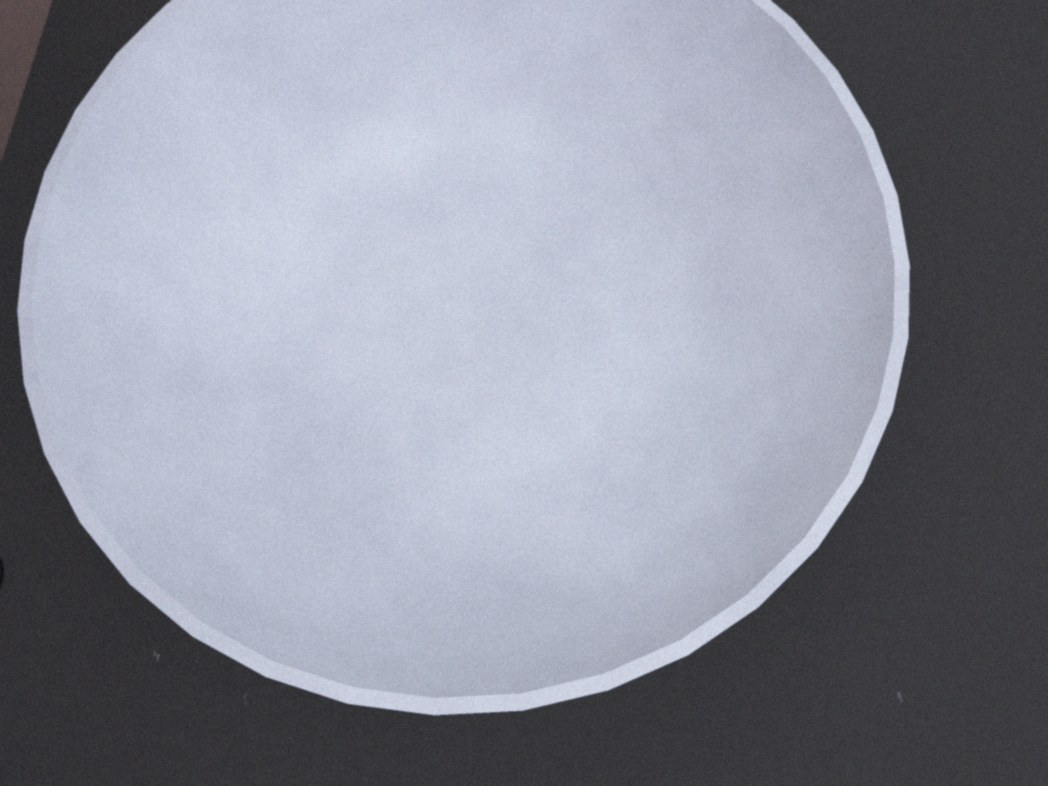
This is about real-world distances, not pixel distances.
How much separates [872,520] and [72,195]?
7.74 inches

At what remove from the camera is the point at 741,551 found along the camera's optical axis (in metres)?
0.217

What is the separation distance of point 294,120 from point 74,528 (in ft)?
0.371

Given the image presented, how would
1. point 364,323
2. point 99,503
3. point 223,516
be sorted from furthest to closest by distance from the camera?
1. point 364,323
2. point 223,516
3. point 99,503

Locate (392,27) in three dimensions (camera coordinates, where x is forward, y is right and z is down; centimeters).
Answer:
(26.9, -3.3, -9.2)

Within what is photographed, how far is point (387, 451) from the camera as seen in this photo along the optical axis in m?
0.256

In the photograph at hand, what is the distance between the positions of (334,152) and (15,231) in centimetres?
8.6

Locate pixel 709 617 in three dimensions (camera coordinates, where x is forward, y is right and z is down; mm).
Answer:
(203, 35, 43)

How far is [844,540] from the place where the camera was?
252 mm

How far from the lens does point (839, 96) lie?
0.775ft

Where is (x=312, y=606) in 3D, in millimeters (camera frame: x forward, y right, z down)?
(223, -44, 44)

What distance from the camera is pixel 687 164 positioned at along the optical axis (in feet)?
0.873

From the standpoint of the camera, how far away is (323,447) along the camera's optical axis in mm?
255

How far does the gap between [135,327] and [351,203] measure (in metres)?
0.064

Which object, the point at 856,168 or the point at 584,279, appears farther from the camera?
the point at 584,279

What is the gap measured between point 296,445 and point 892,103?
18.0cm

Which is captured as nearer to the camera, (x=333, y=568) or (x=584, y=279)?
(x=333, y=568)

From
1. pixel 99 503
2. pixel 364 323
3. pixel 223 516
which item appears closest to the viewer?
pixel 99 503

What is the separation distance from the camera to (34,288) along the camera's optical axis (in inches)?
8.86

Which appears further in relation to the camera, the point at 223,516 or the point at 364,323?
the point at 364,323

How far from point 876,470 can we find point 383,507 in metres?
0.118

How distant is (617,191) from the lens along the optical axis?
0.901 feet

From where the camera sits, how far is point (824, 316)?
238 mm
